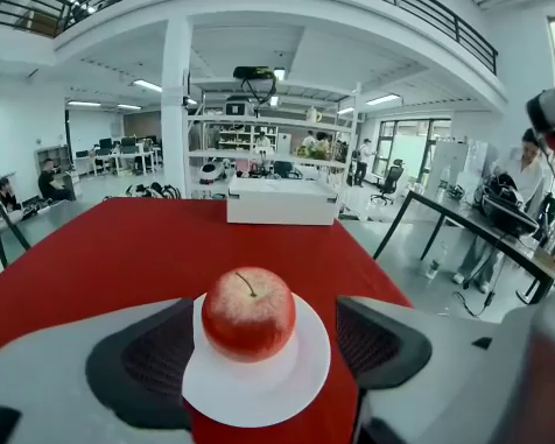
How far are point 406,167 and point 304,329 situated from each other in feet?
21.893

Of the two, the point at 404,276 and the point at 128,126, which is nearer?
the point at 404,276

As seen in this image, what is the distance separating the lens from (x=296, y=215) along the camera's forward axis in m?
0.388

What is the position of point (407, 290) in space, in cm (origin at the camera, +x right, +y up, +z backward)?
(109.3, -58.5, -125.9)

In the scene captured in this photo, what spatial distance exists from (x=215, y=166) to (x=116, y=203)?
1977 mm

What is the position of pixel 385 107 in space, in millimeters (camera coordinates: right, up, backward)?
(3662, 3762, -4737)

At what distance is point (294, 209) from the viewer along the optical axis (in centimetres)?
38.1

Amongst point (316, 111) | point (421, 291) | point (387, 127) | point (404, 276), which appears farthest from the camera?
point (387, 127)

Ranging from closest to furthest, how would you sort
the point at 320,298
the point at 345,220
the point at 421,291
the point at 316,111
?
the point at 320,298, the point at 421,291, the point at 316,111, the point at 345,220

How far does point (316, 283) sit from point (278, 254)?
0.084 meters

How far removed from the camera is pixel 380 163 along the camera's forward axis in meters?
5.560

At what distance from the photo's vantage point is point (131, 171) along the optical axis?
4679 millimetres

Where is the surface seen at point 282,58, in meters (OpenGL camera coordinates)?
(0.149, 3.227, -2.690)

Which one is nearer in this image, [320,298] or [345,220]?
[320,298]

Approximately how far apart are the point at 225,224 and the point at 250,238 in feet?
0.252

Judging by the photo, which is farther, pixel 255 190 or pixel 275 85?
pixel 275 85

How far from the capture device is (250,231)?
357 mm

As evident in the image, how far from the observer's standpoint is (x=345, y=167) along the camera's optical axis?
201.6cm

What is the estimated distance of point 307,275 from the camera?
10.19 inches

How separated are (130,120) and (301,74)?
18.800ft

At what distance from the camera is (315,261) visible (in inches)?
11.43

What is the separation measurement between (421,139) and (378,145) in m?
1.482

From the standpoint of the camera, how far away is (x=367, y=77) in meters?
2.975
